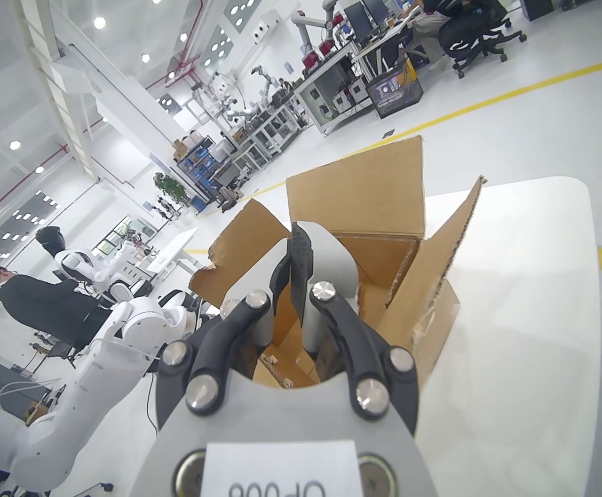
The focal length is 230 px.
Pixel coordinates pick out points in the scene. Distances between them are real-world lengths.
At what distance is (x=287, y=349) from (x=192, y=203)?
6638 millimetres

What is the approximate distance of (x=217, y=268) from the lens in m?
0.47

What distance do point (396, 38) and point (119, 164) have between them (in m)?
8.52

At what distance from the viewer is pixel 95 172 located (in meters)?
6.96

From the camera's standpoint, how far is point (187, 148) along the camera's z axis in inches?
226.06

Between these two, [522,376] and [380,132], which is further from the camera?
[380,132]

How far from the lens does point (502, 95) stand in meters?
1.54

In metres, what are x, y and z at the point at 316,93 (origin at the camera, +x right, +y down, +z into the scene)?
(0.273, -2.105, 3.294)

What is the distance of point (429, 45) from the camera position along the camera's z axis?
8.411 feet

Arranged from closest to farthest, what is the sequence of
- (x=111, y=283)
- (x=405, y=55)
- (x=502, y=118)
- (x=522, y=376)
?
(x=522, y=376), (x=502, y=118), (x=111, y=283), (x=405, y=55)

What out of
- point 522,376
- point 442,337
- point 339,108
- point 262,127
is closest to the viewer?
point 522,376

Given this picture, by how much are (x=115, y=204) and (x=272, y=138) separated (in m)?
6.18

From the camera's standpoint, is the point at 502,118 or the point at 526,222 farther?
the point at 502,118

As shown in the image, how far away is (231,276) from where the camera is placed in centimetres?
47.9

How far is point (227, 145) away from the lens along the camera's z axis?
17.410ft

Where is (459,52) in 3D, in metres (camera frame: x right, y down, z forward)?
(1.613, -1.819, 2.087)

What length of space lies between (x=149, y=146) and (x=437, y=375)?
714.3 cm

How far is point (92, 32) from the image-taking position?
16.380 ft

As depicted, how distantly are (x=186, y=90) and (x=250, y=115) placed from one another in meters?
4.86

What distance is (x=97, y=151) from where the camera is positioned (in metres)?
6.91

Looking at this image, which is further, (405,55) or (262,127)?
(262,127)

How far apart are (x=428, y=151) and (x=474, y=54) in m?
1.37

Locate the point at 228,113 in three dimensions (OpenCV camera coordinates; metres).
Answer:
(-1.385, -2.451, 4.457)
